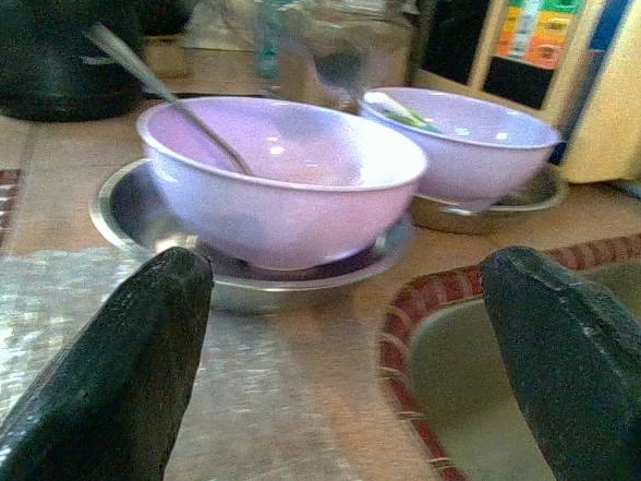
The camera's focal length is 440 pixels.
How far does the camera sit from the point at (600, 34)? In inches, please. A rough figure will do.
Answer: 12 in
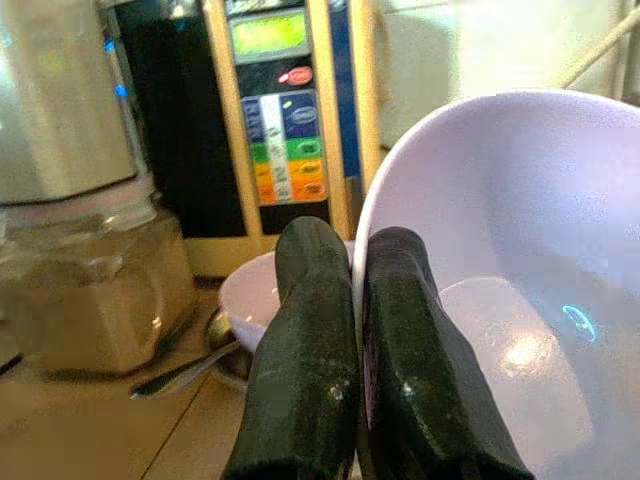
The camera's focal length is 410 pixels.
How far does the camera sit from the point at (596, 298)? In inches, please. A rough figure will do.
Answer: 6 in
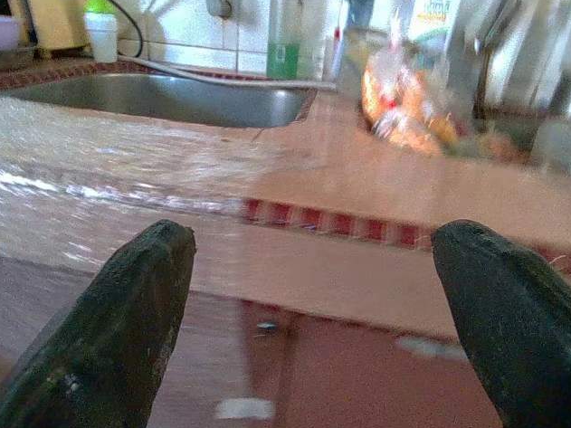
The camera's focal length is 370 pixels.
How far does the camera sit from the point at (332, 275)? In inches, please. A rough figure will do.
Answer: 9 in
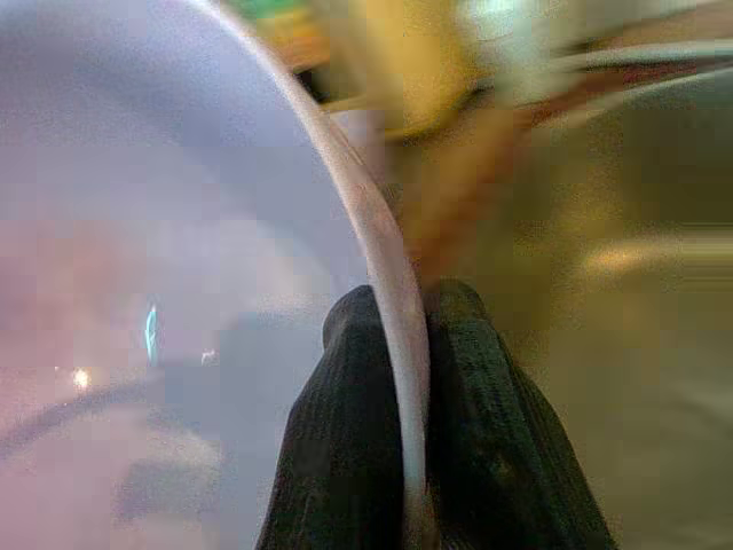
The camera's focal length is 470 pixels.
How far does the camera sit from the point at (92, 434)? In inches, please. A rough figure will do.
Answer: 5 in
